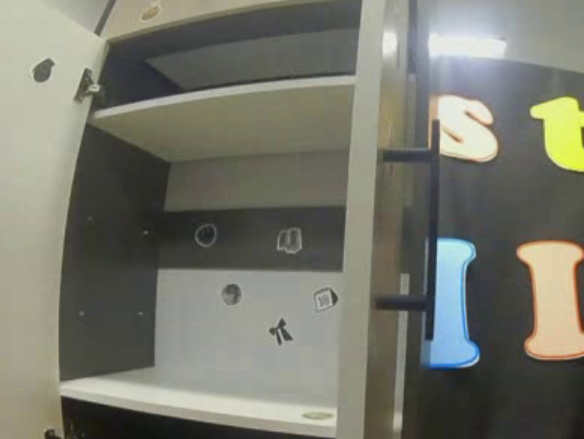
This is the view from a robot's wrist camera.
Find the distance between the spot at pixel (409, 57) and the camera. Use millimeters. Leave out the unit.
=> 519
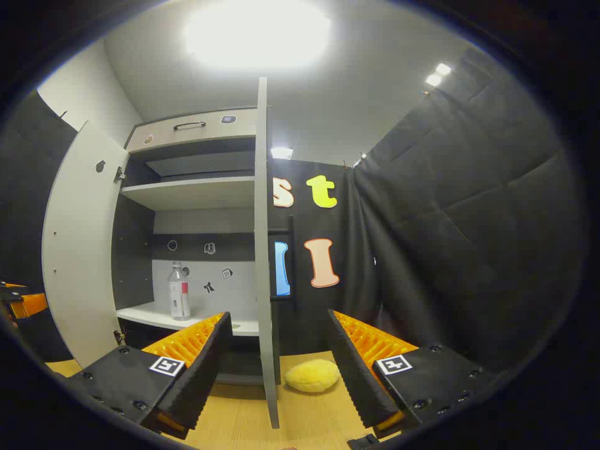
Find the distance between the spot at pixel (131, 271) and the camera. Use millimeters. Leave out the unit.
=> 512
